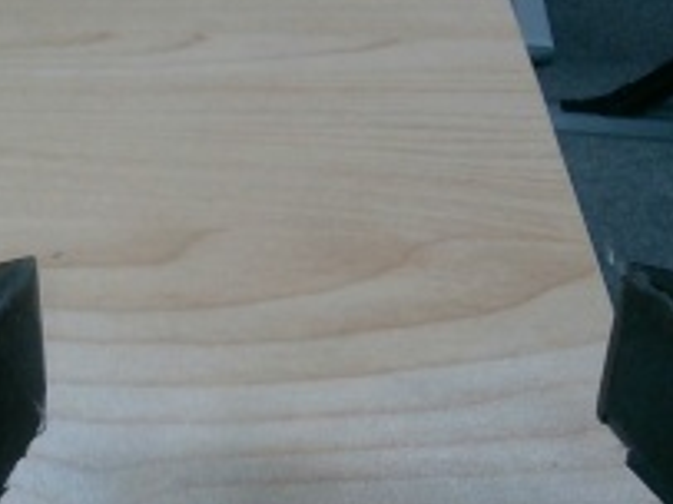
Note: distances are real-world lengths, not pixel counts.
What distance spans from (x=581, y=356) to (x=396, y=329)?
0.04 meters

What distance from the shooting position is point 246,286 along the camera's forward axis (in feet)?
0.54

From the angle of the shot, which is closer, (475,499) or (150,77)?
(475,499)

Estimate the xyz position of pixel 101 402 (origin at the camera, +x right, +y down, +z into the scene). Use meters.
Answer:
(-0.047, 0.030, 0.140)

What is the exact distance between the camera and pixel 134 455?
0.13 meters

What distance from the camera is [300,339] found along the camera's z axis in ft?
0.51

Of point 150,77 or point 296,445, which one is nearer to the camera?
point 296,445

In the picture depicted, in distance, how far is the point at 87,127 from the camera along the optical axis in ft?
0.67

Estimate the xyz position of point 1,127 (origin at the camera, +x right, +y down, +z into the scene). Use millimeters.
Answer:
(-99, -37, 203)

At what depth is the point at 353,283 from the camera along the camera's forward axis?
16.7 centimetres

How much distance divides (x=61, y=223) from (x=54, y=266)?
0.01m

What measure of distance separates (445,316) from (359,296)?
19mm

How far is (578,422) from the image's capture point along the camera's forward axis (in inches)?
5.71

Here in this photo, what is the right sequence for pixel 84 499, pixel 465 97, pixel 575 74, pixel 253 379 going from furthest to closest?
pixel 575 74 → pixel 465 97 → pixel 253 379 → pixel 84 499

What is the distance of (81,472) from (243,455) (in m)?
0.03

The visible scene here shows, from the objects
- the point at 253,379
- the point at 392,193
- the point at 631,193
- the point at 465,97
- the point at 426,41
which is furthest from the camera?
the point at 631,193

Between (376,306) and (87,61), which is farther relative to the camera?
(87,61)

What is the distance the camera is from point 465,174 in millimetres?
198

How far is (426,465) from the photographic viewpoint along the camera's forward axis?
0.14 meters

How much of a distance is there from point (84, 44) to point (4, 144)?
58 mm

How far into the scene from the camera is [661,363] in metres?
0.09

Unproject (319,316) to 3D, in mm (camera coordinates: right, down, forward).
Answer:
(-4, 14, 159)

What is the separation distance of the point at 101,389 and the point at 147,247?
4.2 cm
